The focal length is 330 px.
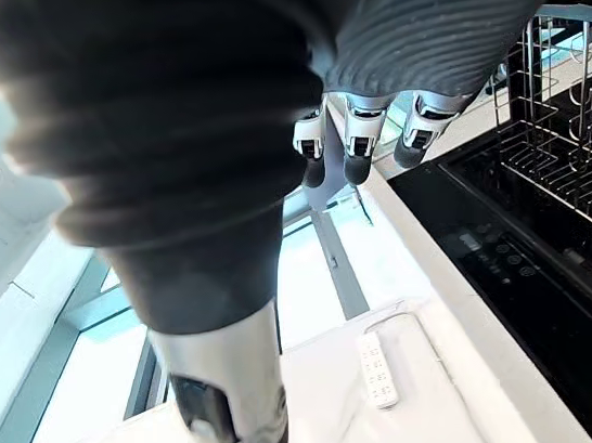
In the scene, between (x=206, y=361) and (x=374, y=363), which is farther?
(x=374, y=363)

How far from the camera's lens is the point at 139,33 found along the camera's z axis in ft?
0.15

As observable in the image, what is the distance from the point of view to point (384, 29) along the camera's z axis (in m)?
0.08

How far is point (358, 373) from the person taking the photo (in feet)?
2.44

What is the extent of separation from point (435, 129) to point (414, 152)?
2.0 cm

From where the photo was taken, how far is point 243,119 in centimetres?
5.4

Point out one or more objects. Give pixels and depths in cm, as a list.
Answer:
- rack (583, 137): 60.0 cm

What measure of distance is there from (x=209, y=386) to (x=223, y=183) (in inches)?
1.59

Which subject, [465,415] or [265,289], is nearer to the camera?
[265,289]

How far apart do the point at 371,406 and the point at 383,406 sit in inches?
0.99

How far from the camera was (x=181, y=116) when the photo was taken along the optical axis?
0.05 metres

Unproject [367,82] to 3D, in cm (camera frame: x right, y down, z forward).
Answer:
(1.9, -3.8, 9.2)

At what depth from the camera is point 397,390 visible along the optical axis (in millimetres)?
682

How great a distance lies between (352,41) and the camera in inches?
3.01

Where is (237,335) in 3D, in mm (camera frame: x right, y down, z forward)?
(-12, 23, 64)

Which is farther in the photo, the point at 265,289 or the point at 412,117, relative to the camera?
the point at 412,117

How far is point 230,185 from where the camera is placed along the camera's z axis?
0.181 ft

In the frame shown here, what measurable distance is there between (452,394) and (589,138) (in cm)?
52.6
